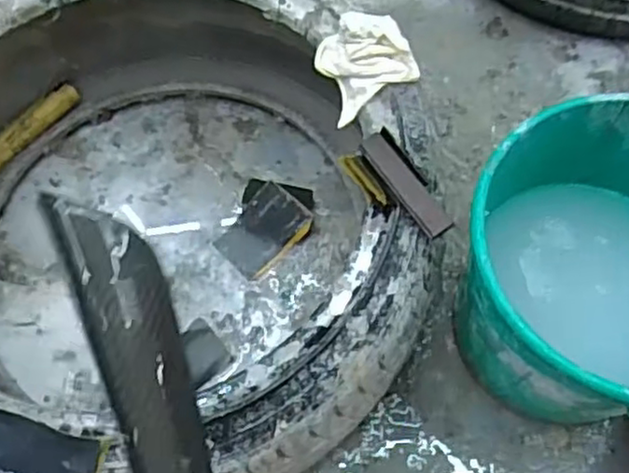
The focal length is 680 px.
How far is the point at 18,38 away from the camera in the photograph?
80.2cm

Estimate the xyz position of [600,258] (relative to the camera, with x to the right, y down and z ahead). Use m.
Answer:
(0.295, 0.023, 0.705)

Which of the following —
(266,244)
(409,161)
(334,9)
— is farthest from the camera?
(266,244)

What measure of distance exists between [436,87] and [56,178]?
0.518m

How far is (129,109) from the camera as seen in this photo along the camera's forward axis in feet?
3.022

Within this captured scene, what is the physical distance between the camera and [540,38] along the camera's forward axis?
96.4 centimetres

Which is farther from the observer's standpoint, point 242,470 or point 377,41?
point 377,41

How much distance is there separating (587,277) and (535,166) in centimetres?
13.1

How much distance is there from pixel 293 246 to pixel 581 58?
19.40 inches

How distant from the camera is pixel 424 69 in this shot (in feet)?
3.099

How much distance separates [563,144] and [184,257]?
17.85 inches

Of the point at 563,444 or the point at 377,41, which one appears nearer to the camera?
the point at 377,41

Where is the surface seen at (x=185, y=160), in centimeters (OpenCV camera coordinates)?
(-16.9, -9.9, 89.6)

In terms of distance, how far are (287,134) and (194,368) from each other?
331 mm

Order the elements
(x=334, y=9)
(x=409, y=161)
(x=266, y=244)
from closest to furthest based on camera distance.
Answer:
1. (x=409, y=161)
2. (x=334, y=9)
3. (x=266, y=244)

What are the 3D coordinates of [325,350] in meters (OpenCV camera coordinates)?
(0.009, 0.093, 0.556)

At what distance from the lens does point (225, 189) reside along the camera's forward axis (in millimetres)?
876

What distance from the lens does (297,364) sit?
554 mm

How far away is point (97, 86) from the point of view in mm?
899

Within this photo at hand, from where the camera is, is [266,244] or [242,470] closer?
[242,470]

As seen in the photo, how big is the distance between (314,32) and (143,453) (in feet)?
1.573

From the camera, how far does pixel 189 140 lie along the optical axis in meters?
0.905

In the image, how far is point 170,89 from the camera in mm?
908
